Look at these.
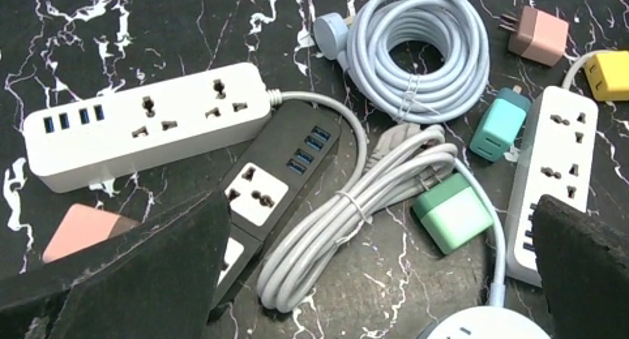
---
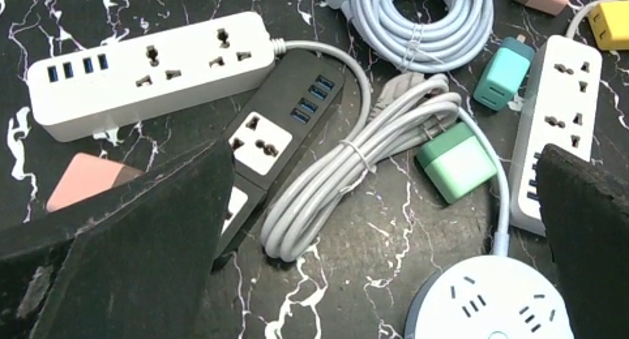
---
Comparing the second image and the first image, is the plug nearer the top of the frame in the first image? no
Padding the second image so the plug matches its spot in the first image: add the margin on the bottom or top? top
